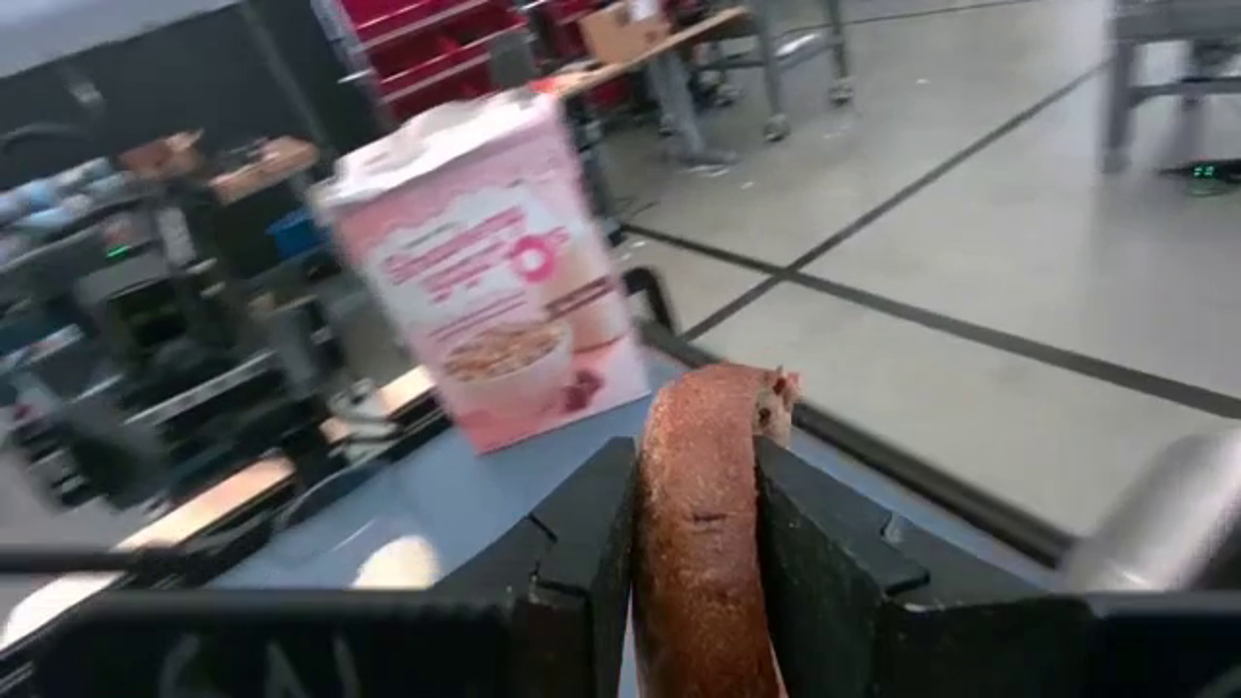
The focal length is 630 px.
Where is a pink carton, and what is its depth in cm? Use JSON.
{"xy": [468, 235], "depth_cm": 51.7}
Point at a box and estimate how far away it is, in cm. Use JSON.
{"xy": [613, 45], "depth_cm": 300.9}
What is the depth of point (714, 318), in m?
2.278
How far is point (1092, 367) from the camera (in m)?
1.550
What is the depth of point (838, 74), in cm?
368.4
